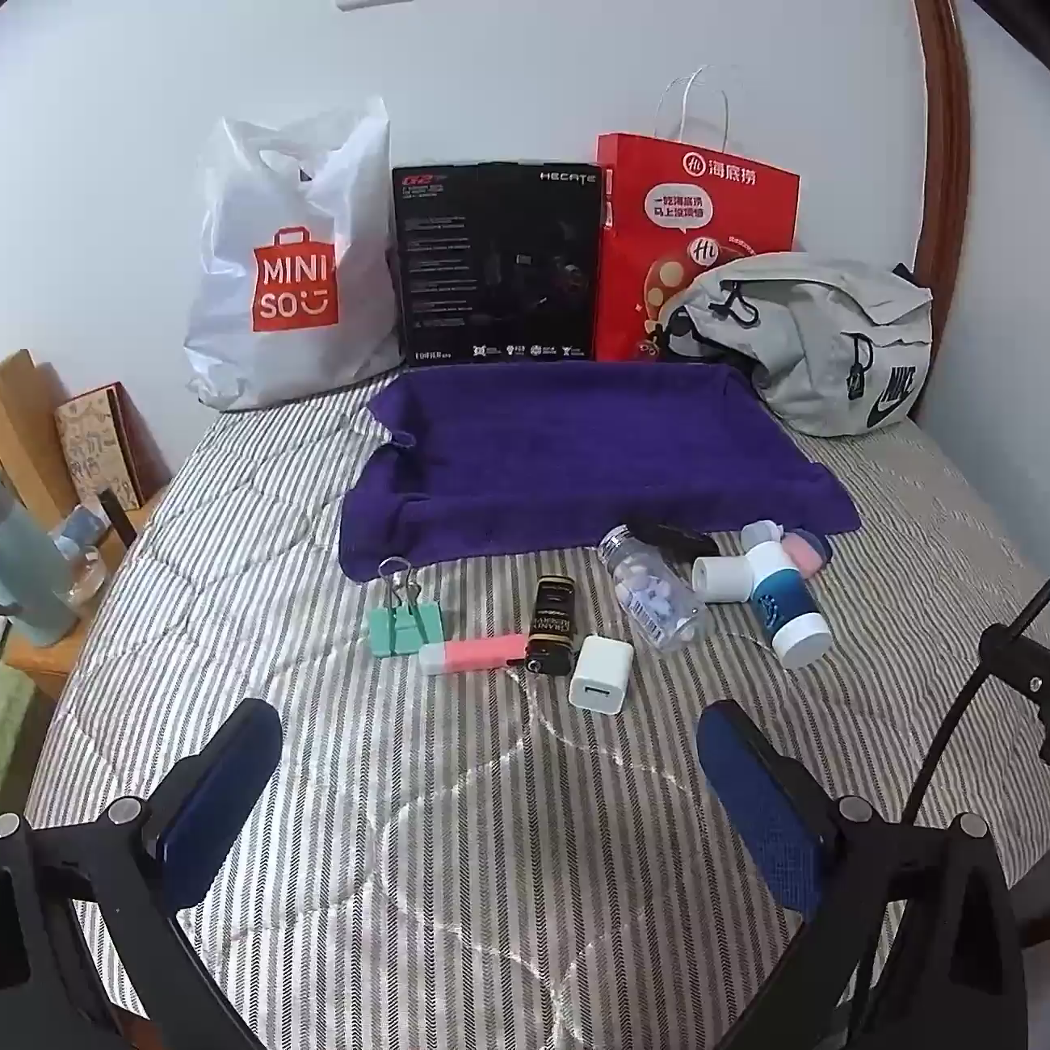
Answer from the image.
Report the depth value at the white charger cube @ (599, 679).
9.0in
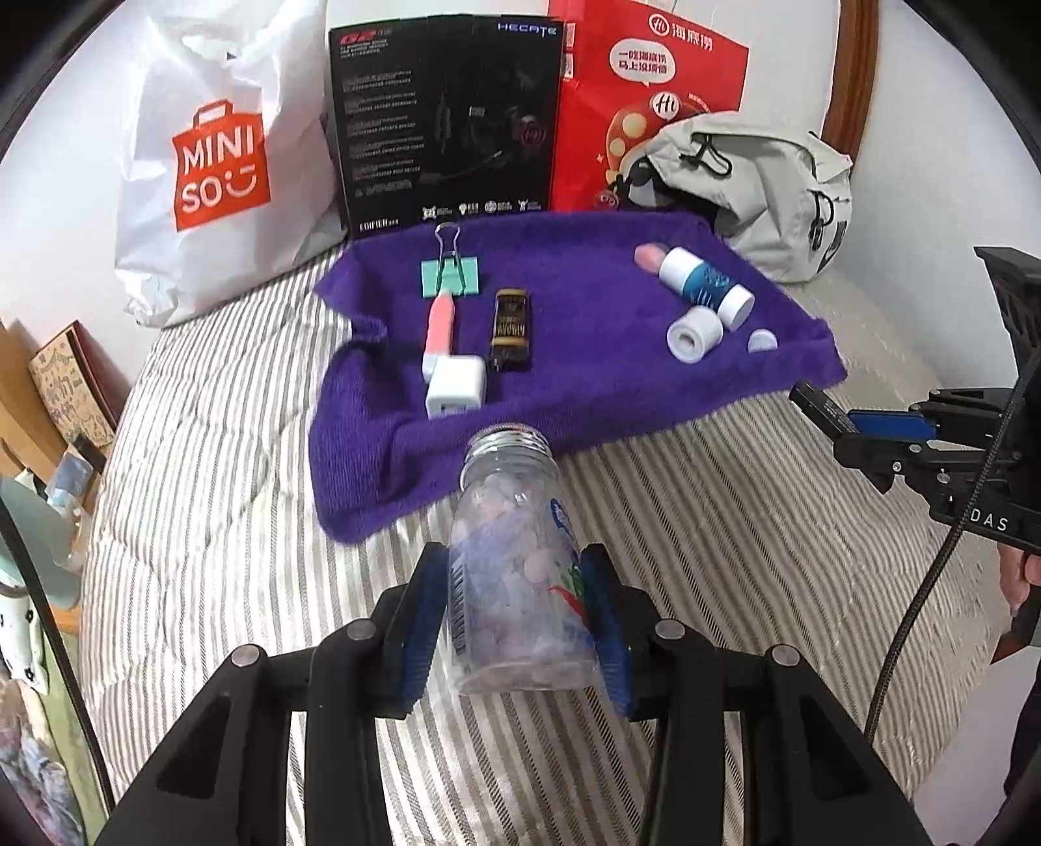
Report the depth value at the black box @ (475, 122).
10.9in
